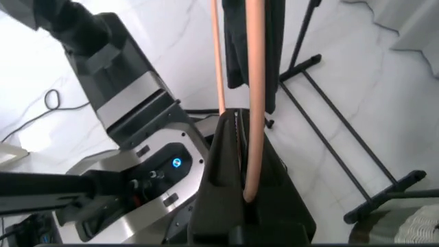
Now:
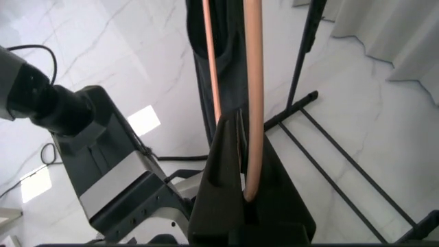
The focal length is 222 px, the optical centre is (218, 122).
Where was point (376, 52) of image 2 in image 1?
[384, 20]
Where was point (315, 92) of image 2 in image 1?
[319, 56]
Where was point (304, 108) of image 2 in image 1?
[307, 70]
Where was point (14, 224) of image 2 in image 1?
[22, 161]
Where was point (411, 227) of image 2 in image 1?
[391, 183]
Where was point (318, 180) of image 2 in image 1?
[312, 139]
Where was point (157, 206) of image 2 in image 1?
[168, 122]
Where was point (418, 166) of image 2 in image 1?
[406, 131]
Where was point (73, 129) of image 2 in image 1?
[89, 49]
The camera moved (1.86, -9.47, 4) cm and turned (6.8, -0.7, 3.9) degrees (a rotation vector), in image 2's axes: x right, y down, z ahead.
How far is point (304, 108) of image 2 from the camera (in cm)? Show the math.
Match in image 1: (307, 70)
Lens distortion: small
Without the rotation = (307, 70) rotated by (-6.8, 0.7, -3.9) degrees = (305, 91)
Parallax in y = 91 − 108 = -17 px
Pixels from centre = 91 − 122 = -31 px
Depth = (focal length × move down − pixels from centre × move ahead) / parallax = (222 × (-9.47) − (-31) × 4) / (-17) = (-2102.34 − (-124)) / (-17) = -1978.34 / (-17) = 116.4 cm
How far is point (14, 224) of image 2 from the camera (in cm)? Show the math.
Match in image 1: (22, 161)
Lens distortion: small
Without the rotation = (22, 161) rotated by (-6.8, 0.7, -3.9) degrees = (25, 202)
Parallax in y = 202 − 224 = -22 px
Pixels from centre = 202 − 122 = 80 px
Depth = (focal length × move down − pixels from centre × move ahead) / parallax = (222 × (-9.47) − 80 × 4) / (-22) = (-2102.34 − 320) / (-22) = -2422.34 / (-22) = 110.1 cm
